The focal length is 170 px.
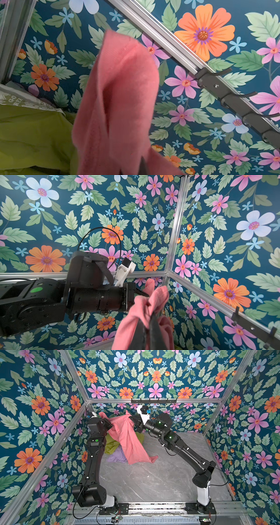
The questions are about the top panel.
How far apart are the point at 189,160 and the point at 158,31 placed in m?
0.455

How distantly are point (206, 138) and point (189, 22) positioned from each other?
13.77 inches

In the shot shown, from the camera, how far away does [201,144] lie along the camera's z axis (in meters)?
0.555

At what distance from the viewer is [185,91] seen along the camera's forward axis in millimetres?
446

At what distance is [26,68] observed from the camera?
0.477 metres

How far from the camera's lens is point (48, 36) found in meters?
0.408

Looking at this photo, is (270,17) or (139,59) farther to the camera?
(270,17)

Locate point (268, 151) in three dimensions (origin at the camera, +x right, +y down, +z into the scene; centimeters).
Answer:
(38.2, 17.3, 52.5)

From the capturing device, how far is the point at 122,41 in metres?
0.083

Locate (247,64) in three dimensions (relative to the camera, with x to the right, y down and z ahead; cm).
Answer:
(23.8, -5.0, 37.4)

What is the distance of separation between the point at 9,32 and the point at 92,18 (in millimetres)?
205

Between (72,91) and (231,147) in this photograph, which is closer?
(72,91)

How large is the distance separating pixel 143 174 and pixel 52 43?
0.432 meters

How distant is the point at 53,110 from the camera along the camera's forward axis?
431mm

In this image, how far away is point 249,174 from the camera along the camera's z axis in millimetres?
600

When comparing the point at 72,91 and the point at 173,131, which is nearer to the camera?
the point at 72,91

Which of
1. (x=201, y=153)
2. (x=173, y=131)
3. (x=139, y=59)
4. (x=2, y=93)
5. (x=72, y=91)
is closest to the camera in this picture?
(x=139, y=59)

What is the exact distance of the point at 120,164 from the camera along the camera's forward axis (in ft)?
0.249

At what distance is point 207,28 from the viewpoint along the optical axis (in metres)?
0.340

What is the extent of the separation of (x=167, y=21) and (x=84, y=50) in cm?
21.3

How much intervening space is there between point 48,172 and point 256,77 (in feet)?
1.653

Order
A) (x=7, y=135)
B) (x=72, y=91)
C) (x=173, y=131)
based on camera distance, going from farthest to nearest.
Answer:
(x=173, y=131)
(x=72, y=91)
(x=7, y=135)

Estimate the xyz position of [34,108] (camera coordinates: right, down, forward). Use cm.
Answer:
(-25.8, 4.6, 40.8)
